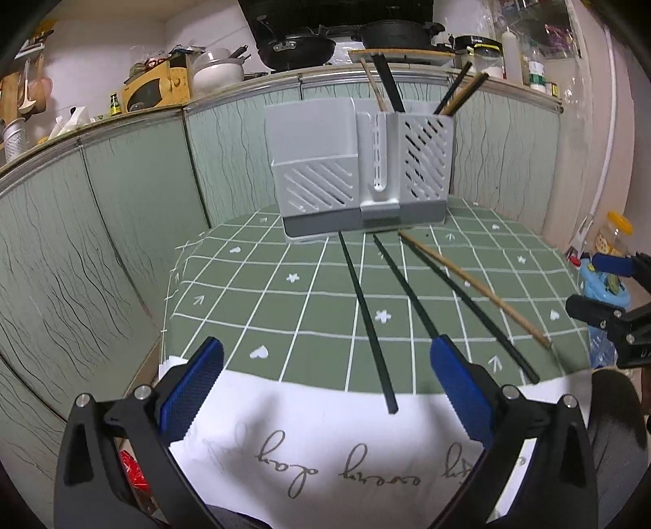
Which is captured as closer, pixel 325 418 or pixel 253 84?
pixel 325 418

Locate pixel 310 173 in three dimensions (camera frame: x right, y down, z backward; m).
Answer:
(-0.019, -0.115, -0.280)

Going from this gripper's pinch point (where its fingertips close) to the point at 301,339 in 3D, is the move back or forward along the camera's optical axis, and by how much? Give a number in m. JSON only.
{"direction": "forward", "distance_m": 0.070}

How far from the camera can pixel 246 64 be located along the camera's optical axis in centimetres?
96.1

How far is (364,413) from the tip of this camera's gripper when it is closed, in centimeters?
6.5

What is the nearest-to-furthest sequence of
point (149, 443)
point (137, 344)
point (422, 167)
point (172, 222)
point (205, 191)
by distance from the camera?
point (149, 443) → point (422, 167) → point (137, 344) → point (172, 222) → point (205, 191)

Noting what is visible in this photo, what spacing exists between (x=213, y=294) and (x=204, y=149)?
74.4cm

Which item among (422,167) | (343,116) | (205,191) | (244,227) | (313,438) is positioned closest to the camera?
(313,438)

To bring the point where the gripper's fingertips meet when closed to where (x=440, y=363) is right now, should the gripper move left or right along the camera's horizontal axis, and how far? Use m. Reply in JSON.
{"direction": "right", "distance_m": 0.052}

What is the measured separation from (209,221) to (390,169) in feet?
2.787

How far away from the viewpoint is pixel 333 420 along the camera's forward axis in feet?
0.466

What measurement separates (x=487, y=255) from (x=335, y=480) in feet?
0.969

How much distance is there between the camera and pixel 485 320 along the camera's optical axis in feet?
0.625

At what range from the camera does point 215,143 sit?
0.732 meters

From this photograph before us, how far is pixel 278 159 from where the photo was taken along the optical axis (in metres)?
0.285

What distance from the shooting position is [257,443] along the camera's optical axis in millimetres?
126

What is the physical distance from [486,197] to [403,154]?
1.944 ft

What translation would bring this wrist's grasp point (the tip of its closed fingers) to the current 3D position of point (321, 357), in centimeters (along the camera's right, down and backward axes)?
(-0.3, 3.2, -5.4)

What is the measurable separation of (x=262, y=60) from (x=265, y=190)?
589 mm

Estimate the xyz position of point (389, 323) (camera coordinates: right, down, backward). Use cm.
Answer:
(5.5, 4.4, -20.6)

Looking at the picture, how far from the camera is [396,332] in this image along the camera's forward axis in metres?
0.197

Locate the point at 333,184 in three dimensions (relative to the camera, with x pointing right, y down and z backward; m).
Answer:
(0.009, -0.106, -0.293)

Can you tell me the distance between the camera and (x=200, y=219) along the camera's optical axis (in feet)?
2.910

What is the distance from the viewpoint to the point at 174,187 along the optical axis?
2.344ft

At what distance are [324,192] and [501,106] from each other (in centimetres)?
69.0

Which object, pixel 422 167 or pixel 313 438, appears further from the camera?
pixel 422 167

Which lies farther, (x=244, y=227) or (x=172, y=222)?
(x=172, y=222)
